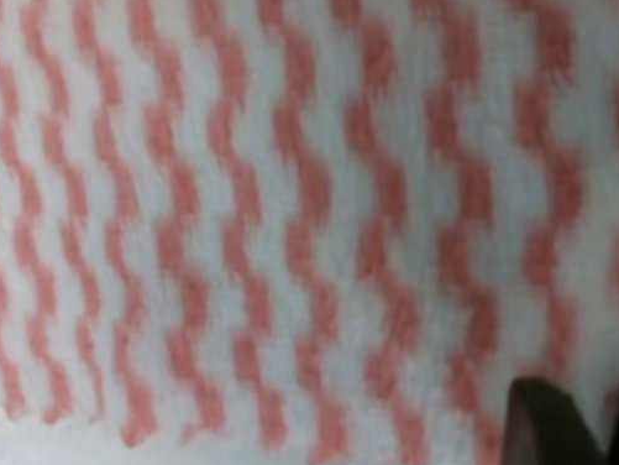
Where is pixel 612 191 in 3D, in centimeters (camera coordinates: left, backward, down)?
(-4.9, -12.5, -0.7)

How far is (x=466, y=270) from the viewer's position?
0.137 metres

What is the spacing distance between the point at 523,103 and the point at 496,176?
1.4 cm

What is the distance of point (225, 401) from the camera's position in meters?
0.155

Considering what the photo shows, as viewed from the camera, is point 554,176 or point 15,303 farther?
point 15,303

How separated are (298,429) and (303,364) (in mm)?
14

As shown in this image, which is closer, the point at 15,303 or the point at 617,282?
the point at 617,282

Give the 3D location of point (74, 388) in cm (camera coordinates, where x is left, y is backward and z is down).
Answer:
(5.4, -17.2, 3.6)

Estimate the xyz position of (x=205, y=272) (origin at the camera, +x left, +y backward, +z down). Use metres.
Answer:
(0.021, -0.151, 0.008)

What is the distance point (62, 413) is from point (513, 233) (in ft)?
0.368

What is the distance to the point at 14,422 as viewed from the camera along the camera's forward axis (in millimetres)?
184

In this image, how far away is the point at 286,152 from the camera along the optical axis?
13.9 centimetres

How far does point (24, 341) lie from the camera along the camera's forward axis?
0.577 feet

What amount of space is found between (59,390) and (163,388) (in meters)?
0.030

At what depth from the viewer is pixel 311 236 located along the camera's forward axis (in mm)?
140

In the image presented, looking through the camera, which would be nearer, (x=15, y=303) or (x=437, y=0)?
(x=437, y=0)

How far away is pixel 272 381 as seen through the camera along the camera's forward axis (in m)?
0.149

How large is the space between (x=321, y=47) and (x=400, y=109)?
1.8 centimetres

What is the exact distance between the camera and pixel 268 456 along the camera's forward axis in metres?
0.154

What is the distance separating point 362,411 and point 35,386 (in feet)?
0.276

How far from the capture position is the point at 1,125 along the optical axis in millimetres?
167
